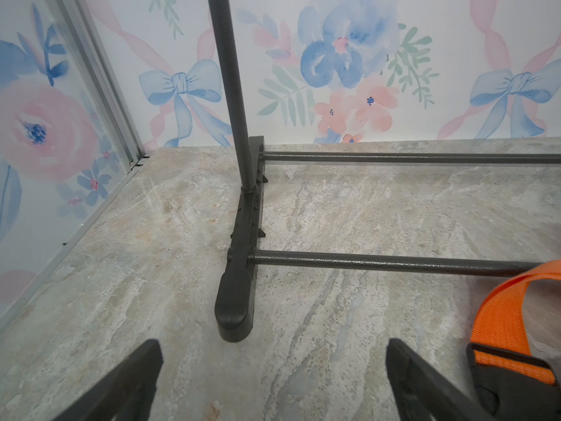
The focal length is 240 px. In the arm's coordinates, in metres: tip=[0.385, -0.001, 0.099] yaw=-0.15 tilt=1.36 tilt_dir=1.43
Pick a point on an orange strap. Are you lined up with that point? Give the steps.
Orange strap: pixel (500, 331)
Going straight down, the gripper lands at: (282, 414)
Error right in the picture ≈ 0.163 m
Error up in the picture ≈ 0.042 m
Picture right, in the arm's axes = (cos(yaw), sin(yaw)) = (cos(-0.15), sin(-0.15)) = (0.989, -0.149)
Picture up, in the arm's axes = (-sin(yaw), cos(yaw)) = (0.149, 0.989)
Move = error right * picture right + error up * picture up = 0.163 * (0.989, -0.149) + 0.042 * (0.149, 0.989) = (0.167, 0.017) m
New position = tip + move = (0.385, -0.001) + (0.167, 0.017) = (0.552, 0.016) m
Distance to move = sqrt(0.167^2 + 0.017^2) = 0.168 m
Lined up (within 0.02 m)? 0.168 >= 0.02, so no
